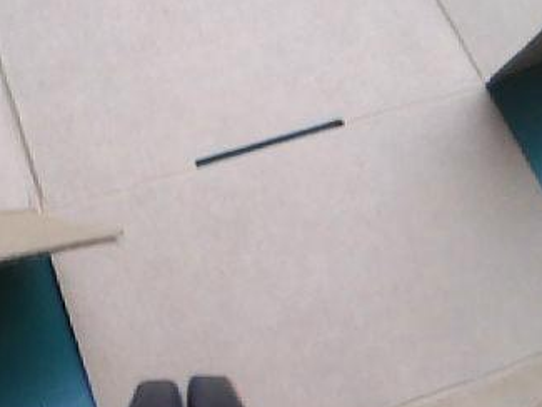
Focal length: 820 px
Query: Need depth of the spot at column 69, row 125 from the camera. Reply in plain English.
Result: From where the picture was taken, the spot at column 69, row 125 is about 294 mm away.
Query: At what distance from the camera does the spot at column 297, row 271 appear? Reply in plain English.
Result: The distance from the camera to the spot at column 297, row 271 is 289 mm.
Query: Taking depth into account, what's the distance between the spot at column 170, row 27 and the spot at column 69, row 125? Reply in plain English.
Result: The distance of the spot at column 170, row 27 from the spot at column 69, row 125 is about 58 mm.
Query: What's the range from the camera to the spot at column 152, row 204? Reply in plain English.
Result: From the viewpoint of this photo, the spot at column 152, row 204 is 289 mm away.
